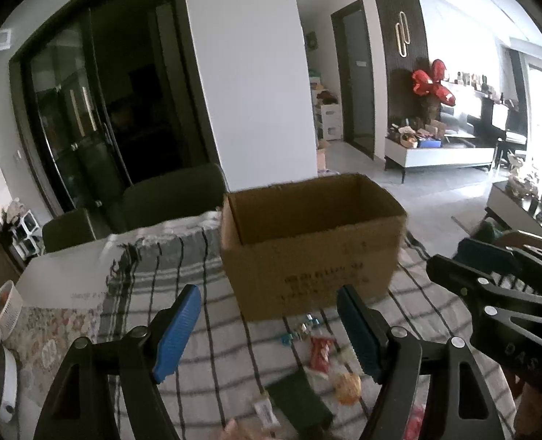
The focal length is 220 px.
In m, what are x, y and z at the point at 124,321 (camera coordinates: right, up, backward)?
(-0.282, -0.192, -0.331)

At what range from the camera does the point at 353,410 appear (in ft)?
0.601

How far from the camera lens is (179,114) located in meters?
1.235

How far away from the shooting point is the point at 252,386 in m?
0.232

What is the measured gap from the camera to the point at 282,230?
1.289 feet

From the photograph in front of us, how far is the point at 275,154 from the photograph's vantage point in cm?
131.5

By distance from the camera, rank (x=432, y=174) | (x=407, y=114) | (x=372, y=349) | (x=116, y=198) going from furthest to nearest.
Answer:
1. (x=432, y=174)
2. (x=407, y=114)
3. (x=116, y=198)
4. (x=372, y=349)

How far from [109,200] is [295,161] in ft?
4.602

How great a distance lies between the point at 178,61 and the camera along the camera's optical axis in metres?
0.984

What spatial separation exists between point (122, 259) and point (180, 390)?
38.0 centimetres

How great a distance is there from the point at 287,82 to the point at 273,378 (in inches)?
50.82

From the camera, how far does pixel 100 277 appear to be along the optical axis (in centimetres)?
44.0

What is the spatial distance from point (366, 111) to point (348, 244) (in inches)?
115.11

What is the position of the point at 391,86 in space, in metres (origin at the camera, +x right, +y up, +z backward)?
(1.232, 1.395, -1.763)

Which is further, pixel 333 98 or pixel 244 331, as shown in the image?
pixel 333 98

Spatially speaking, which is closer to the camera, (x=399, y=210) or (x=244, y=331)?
(x=399, y=210)

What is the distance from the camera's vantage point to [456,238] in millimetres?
1276

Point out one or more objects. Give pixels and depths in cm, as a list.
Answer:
- open cardboard box (310,244): 23.4 cm
- checked cloth (190,269): 43.3 cm
